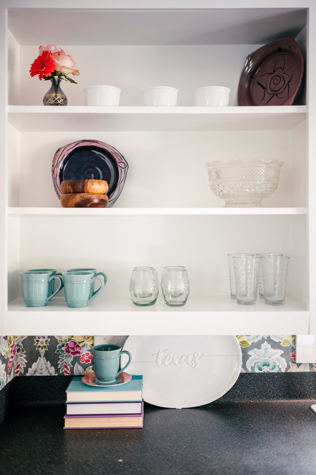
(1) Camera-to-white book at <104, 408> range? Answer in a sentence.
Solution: From the lens, the white book at <104, 408> is about 1.45 m away.
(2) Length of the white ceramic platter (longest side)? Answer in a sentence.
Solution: Taking its longest dimension, the white ceramic platter measures about 0.38 m.
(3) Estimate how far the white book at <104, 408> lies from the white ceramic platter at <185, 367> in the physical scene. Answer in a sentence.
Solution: The vector from the white ceramic platter at <185, 367> to the white book at <104, 408> has a length of 0.30 m.
